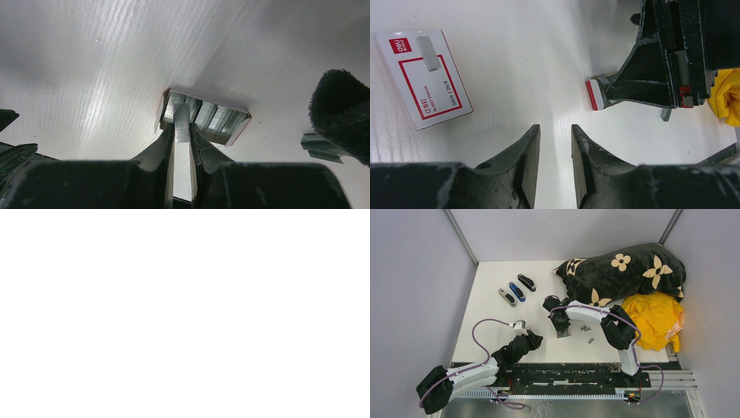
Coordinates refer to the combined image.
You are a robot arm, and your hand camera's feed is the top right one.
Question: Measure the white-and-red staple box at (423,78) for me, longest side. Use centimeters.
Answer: ~7 cm

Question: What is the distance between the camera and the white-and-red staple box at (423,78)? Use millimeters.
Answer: ~132 mm

